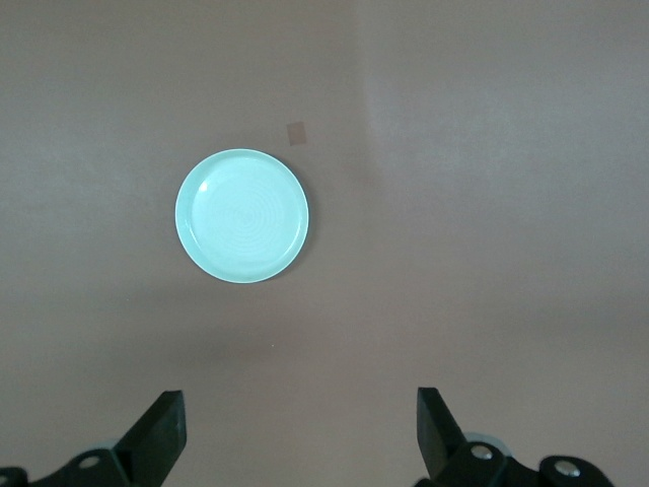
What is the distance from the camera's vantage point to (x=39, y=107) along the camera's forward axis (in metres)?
0.542

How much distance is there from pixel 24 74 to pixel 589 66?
30.37 inches

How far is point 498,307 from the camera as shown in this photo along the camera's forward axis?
56.3cm

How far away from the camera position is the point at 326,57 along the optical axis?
1.741 feet

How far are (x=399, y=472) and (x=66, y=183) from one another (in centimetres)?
64.8

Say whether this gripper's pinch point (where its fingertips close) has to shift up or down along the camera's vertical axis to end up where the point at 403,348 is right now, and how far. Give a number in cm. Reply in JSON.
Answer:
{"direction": "down", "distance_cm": 8.4}

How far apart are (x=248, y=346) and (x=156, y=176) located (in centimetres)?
27.7

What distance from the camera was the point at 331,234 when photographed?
0.557m

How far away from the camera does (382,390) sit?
1.904ft

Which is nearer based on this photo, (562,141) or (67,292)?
(562,141)

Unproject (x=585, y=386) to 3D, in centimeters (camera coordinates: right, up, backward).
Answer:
(38.1, -20.4, -57.5)

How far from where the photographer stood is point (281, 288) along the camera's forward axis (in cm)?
56.6

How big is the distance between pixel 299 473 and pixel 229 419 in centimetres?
13.6

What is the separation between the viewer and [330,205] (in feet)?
1.814

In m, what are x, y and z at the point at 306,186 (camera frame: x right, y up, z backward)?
(-0.029, 0.086, -0.550)

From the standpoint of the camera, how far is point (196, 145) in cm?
54.6

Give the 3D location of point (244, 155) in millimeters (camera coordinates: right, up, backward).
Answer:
(-114, 127, -543)

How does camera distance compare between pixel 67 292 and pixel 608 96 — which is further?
pixel 67 292

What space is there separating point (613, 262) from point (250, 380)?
54.8 centimetres

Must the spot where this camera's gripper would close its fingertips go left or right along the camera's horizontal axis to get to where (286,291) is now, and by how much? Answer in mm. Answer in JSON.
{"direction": "left", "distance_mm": 49}

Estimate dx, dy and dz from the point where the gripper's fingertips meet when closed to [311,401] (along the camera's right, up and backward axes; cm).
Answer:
(-1.3, -16.6, -42.0)

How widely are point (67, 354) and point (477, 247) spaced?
2.037 feet

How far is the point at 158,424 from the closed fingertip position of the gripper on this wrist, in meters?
0.058

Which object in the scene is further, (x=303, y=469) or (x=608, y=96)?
(x=303, y=469)

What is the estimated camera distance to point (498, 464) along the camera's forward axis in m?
0.099
